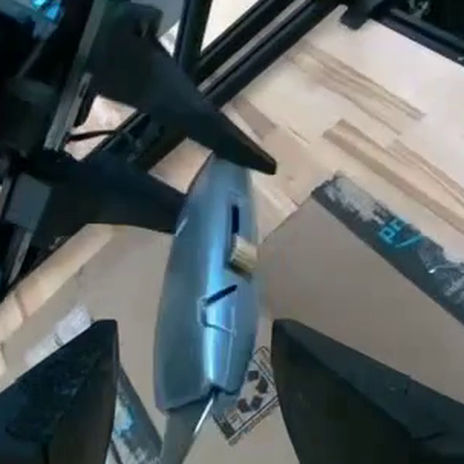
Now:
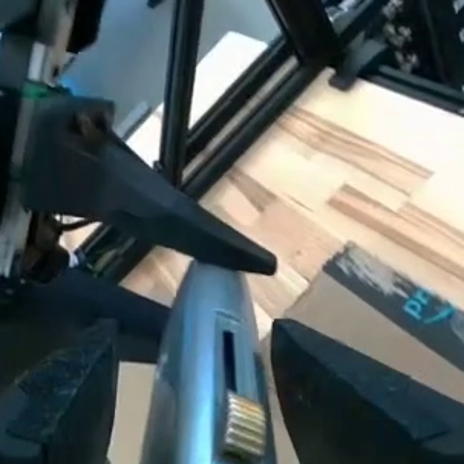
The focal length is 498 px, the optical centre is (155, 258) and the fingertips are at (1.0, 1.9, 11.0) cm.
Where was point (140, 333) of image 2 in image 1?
[161, 209]
